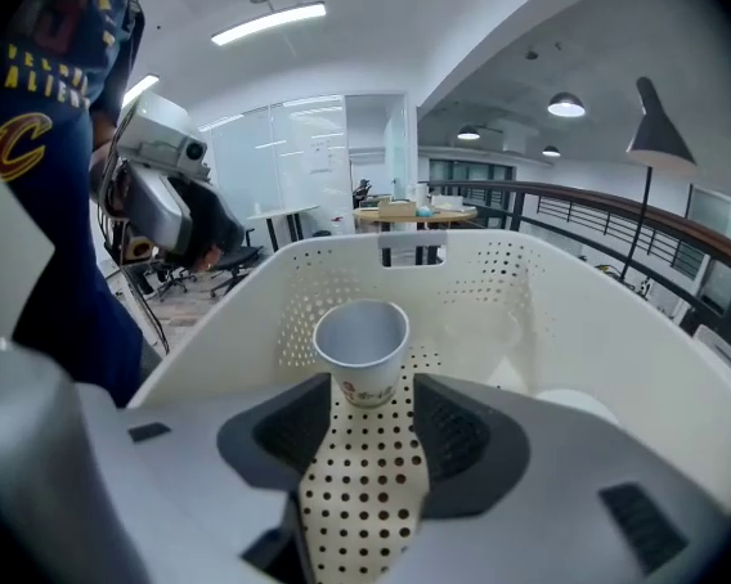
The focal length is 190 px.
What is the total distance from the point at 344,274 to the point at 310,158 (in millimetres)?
3016

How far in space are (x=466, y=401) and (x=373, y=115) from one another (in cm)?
457.9

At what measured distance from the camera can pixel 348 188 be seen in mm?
2674

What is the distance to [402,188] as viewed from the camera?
2975 millimetres

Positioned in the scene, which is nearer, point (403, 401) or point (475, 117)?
point (403, 401)

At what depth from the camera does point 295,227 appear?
249.6 cm

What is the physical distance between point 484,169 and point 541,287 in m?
6.33

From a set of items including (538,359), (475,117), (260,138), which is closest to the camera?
(538,359)

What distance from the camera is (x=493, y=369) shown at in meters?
0.19

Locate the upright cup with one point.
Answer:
[363,349]

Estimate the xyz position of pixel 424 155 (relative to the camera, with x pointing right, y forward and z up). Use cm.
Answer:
(154.4, 429.5, 362.1)

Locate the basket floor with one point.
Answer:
[363, 493]

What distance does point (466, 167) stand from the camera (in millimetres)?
4420

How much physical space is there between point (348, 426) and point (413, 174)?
3.22m

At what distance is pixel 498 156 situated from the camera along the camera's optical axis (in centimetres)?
392.8

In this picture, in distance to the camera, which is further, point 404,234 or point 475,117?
point 475,117

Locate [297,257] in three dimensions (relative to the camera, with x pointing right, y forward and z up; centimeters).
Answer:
(-6.5, 17.9, 3.2)

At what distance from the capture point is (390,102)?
90.31 inches

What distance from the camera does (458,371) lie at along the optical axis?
0.652ft
